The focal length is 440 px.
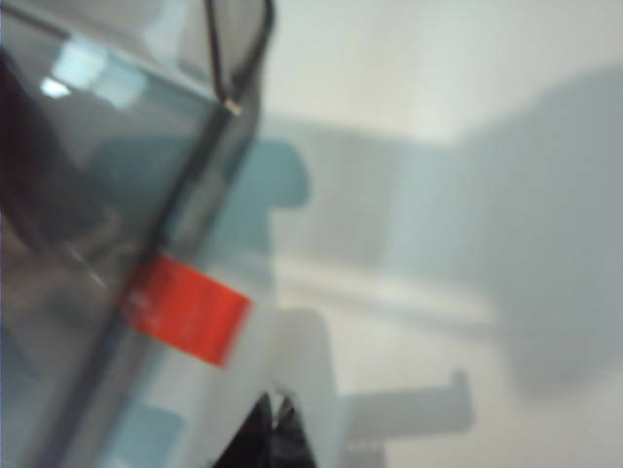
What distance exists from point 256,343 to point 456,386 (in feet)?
0.262

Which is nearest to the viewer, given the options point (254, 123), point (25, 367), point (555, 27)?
point (25, 367)

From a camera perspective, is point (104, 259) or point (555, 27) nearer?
point (104, 259)

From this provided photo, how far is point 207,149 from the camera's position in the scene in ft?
0.612

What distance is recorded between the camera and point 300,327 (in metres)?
0.173

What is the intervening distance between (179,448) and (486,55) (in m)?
0.220

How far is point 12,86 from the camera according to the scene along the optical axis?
18.2 centimetres

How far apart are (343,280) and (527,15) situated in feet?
0.566

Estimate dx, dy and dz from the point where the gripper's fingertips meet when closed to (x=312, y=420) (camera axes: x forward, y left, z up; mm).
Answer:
(69, -7, -31)

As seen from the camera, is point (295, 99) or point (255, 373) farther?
point (295, 99)

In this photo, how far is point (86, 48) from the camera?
19.1 centimetres

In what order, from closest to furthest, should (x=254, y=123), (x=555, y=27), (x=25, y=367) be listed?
(x=25, y=367)
(x=254, y=123)
(x=555, y=27)

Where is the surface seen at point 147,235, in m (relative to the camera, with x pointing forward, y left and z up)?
(0.174, 0.068, 0.000)

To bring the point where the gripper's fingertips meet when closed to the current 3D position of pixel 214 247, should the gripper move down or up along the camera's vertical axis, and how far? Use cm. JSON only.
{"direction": "up", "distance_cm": 3.3}

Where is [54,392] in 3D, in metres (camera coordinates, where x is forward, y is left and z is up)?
(0.155, 0.093, -0.055)

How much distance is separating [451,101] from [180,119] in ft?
0.406

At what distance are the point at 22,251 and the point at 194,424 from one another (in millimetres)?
91

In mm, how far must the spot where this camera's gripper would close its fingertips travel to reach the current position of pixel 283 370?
74

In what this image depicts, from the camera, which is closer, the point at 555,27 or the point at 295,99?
the point at 295,99

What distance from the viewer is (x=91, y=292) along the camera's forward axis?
0.545ft

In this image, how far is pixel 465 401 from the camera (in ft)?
0.569

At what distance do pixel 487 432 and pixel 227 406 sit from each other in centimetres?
10.0

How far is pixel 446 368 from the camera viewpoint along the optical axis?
0.176 meters

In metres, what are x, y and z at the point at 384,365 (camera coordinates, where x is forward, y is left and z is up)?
(0.173, -0.025, -0.051)

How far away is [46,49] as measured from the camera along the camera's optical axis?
0.616 ft

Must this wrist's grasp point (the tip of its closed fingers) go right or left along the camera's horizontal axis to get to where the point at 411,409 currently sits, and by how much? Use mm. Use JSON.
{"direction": "right", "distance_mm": 44}

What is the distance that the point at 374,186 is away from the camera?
19.3 cm
